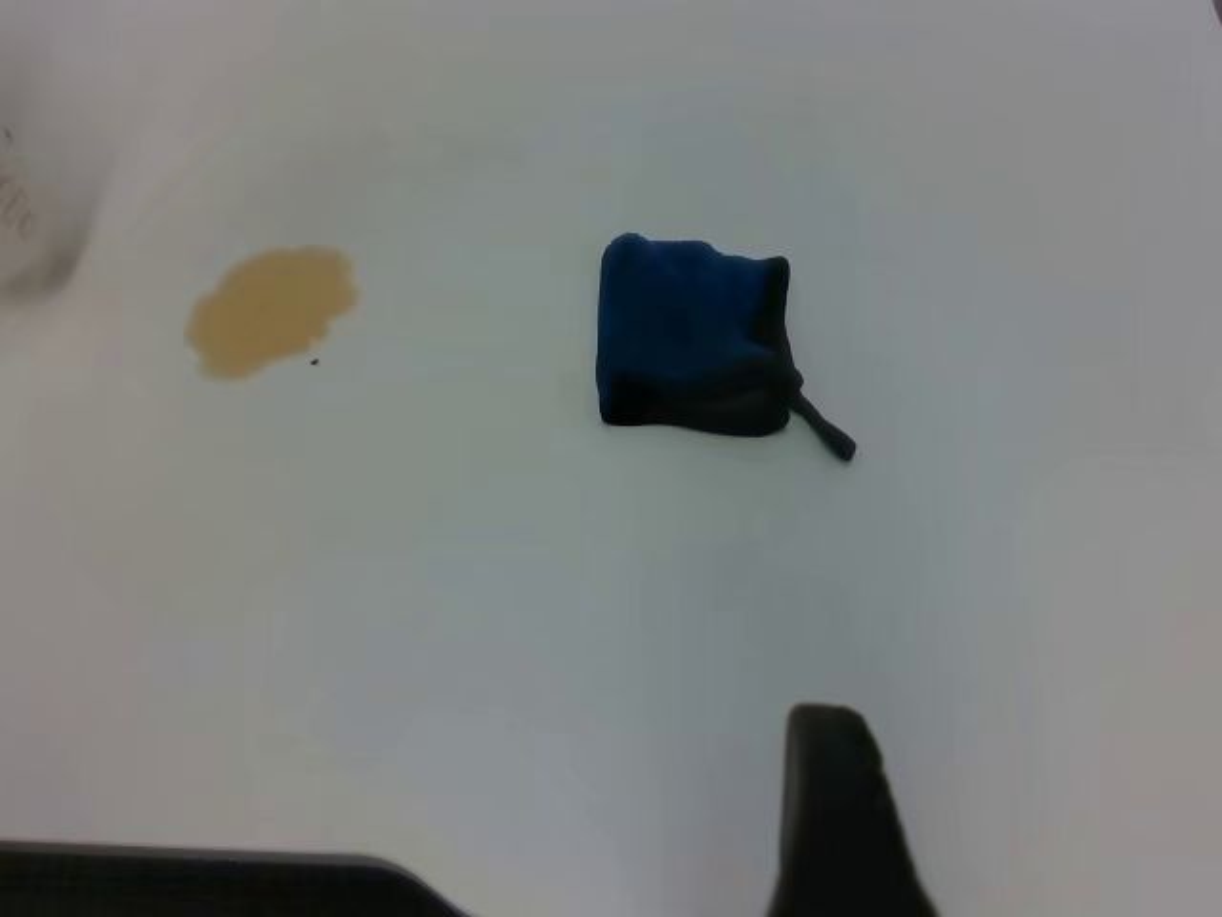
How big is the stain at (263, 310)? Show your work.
Actual size ≈ 9.1 cm
Endpoints: (188, 342), (350, 274)
Size in the image = sqrt((350 - 188)^2 + (342 - 274)^2) = 176 px
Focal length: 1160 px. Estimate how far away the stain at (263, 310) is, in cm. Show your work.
Depth = focal length * actual size / size in the image = 1160 * 9.1 / 176 = 60.0 cm
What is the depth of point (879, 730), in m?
0.483
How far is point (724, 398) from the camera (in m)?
0.559
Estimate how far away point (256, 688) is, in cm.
50.1
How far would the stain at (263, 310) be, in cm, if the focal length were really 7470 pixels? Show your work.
Depth = focal length * actual size / size in the image = 7470 * 9.1 / 176 = 386.2 cm
